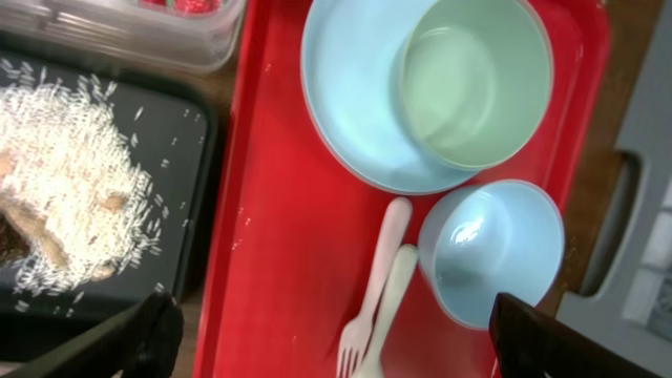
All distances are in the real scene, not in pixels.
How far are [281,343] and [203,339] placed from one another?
6.3cm

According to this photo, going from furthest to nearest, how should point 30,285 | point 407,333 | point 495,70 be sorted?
1. point 407,333
2. point 495,70
3. point 30,285

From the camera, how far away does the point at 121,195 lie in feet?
0.751

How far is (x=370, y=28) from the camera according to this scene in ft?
0.826

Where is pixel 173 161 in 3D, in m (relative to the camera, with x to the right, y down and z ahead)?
(-0.113, -0.020, 0.236)

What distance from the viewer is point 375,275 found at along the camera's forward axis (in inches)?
11.12

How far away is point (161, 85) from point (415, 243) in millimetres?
228

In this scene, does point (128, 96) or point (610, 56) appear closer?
point (128, 96)

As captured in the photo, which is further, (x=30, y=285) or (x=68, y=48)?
(x=30, y=285)

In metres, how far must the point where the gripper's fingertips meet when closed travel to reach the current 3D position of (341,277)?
0.192

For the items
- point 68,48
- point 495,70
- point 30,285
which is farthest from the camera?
point 495,70

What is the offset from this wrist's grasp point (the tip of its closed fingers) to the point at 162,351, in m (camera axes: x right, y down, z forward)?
(-0.044, 0.007, -0.009)

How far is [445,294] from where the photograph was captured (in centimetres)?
27.2

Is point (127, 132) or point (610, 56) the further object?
point (610, 56)

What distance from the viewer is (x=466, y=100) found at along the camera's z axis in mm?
278

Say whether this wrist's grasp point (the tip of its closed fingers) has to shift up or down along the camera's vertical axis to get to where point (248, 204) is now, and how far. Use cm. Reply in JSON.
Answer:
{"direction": "up", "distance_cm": 2.3}

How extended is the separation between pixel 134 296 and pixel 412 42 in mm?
278

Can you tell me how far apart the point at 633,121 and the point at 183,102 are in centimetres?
39.3

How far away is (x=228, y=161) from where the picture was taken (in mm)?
233

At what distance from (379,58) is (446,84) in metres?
0.060

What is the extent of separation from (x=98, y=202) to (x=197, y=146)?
73mm

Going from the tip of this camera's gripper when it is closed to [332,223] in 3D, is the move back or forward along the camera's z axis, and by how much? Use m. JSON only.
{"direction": "forward", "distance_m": 0.178}

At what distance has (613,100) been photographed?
1.058ft

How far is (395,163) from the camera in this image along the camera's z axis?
0.274 m

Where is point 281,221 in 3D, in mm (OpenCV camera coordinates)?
(-42, 24, 262)

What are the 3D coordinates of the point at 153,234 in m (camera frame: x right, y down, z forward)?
(-0.130, 0.032, 0.240)

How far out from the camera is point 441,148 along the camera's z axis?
0.276m
